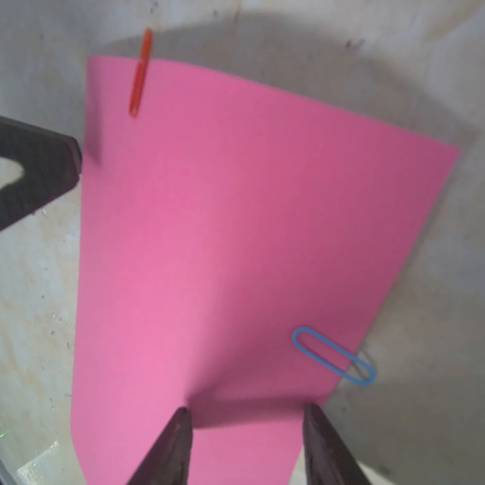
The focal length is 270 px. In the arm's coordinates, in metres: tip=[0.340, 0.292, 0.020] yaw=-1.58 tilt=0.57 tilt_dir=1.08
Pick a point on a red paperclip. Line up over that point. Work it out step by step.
Red paperclip: at (147, 32)
Where the gripper would land: (255, 407)
Offset right in the picture ≈ -0.042 m
Offset up in the picture ≈ 0.119 m
Picture right, in the arm's axes = (cos(yaw), sin(yaw)) = (cos(-1.58), sin(-1.58)) = (-0.009, -1.000)
Picture up, in the arm's axes = (-sin(yaw), cos(yaw)) = (1.000, -0.009)
Move = offset right × picture right + offset up × picture up = -0.042 × (-0.009, -1.000) + 0.119 × (1.000, -0.009) = (0.119, 0.041) m
Target = tip + move = (0.340, 0.292) + (0.119, 0.041) = (0.459, 0.333) m
Length of the move = √(0.119² + 0.041²) = 0.126 m
Lined up before moving (within 0.02 m)? 0.126 ≥ 0.02, so no
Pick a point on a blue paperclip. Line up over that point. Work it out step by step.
Blue paperclip: at (304, 329)
Where the gripper would land: (255, 407)
Offset right in the picture ≈ 0.016 m
Offset up in the picture ≈ 0.032 m
Picture right, in the arm's axes = (cos(yaw), sin(yaw)) = (cos(-1.58), sin(-1.58)) = (-0.009, -1.000)
Picture up, in the arm's axes = (-sin(yaw), cos(yaw)) = (1.000, -0.009)
Move = offset right × picture right + offset up × picture up = 0.016 × (-0.009, -1.000) + 0.032 × (1.000, -0.009) = (0.032, -0.016) m
Target = tip + move = (0.340, 0.292) + (0.032, -0.016) = (0.372, 0.276) m
Length of the move = √(0.032² + (-0.016)²) = 0.036 m
Lined up before moving (within 0.02 m)? 0.036 ≥ 0.02, so no
